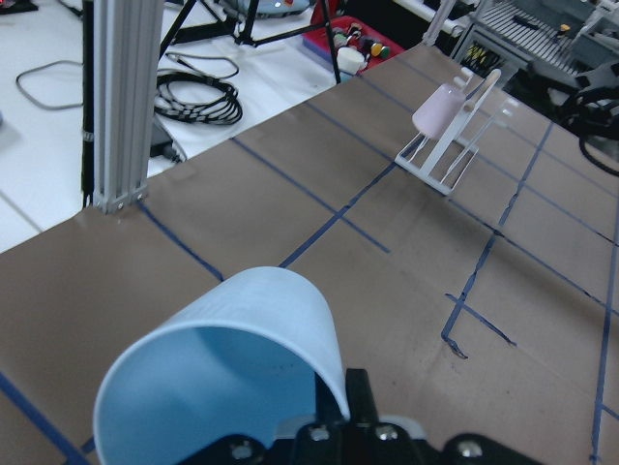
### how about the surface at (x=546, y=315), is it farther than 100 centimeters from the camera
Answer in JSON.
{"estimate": false}

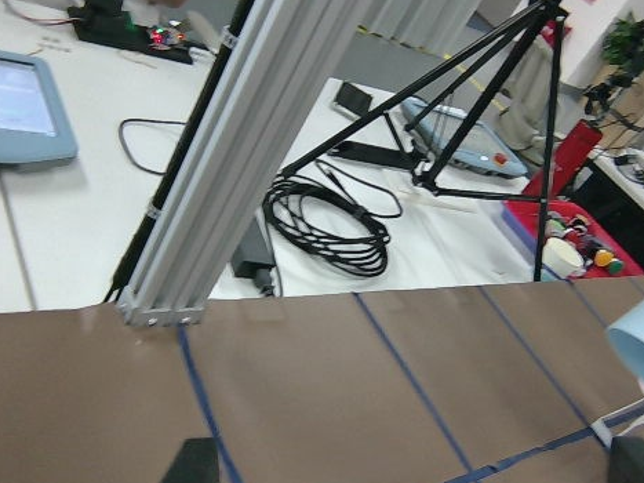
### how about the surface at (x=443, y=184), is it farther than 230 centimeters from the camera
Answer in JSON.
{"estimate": false}

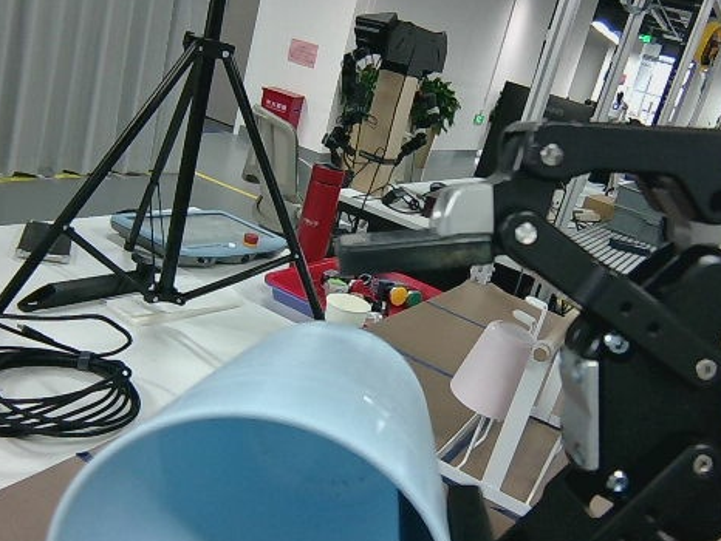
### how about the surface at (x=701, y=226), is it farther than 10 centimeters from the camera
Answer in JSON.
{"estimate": true}

